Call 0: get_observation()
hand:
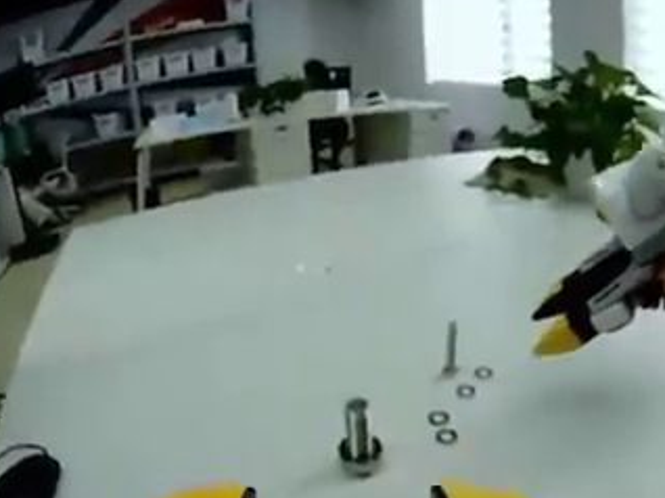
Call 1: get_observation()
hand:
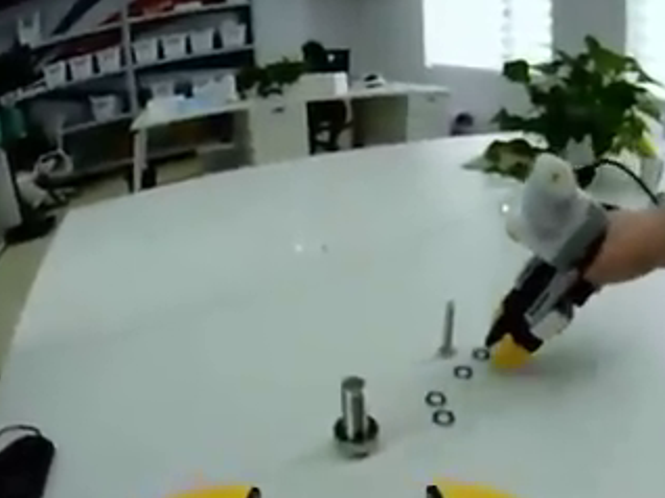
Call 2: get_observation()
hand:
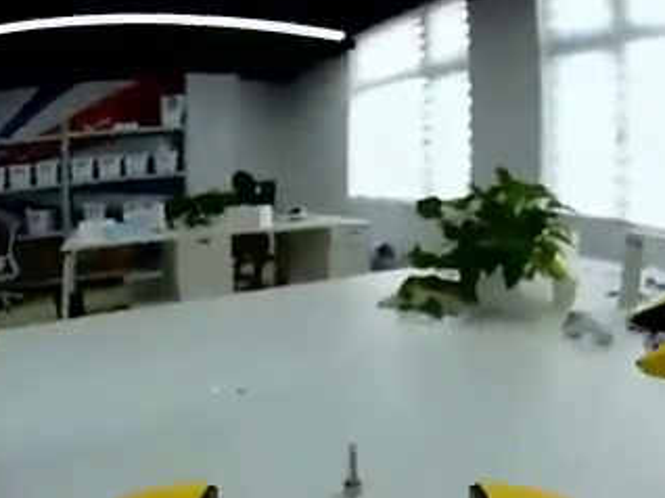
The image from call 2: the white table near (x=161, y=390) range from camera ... 0.7 meters
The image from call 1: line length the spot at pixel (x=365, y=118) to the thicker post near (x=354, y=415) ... 3.9 meters
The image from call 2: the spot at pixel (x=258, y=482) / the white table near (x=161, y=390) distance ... 0.3 meters
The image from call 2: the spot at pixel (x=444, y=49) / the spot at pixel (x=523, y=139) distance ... 1.2 meters
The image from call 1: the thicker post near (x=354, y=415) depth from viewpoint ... 0.3 meters
